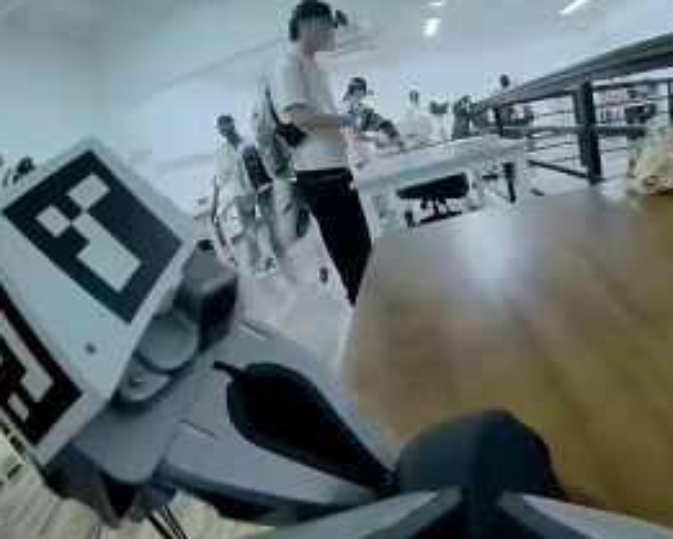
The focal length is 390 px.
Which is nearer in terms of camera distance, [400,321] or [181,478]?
[181,478]

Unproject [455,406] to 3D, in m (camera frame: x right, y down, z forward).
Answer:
(0.068, 0.084, 0.220)

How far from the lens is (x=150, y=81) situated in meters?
4.031

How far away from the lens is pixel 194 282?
0.515 feet

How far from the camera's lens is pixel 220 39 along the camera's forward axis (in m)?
3.717

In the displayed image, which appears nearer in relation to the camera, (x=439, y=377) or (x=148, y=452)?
(x=148, y=452)

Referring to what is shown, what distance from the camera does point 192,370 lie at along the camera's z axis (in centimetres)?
16.2

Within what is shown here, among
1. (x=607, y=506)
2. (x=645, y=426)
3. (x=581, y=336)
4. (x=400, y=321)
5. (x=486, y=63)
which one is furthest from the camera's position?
(x=486, y=63)

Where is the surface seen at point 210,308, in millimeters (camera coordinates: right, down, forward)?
(-50, 15, 161)

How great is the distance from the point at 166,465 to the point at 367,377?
184 millimetres

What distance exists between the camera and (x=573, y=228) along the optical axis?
0.421 m

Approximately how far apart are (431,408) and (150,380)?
15.9 centimetres

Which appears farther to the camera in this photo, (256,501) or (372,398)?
(372,398)

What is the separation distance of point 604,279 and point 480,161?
1.337m

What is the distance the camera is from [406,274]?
1.540ft

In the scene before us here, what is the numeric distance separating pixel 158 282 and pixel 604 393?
8.61 inches

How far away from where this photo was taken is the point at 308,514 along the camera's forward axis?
5.54 inches

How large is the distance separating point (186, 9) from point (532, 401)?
177.49 inches

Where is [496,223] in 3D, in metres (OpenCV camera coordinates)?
(0.230, -0.073, 0.541)

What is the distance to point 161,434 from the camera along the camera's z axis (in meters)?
0.134

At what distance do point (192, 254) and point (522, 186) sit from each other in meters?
1.602

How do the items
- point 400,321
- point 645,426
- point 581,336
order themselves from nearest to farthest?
point 645,426, point 581,336, point 400,321

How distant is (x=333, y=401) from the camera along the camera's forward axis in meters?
0.191
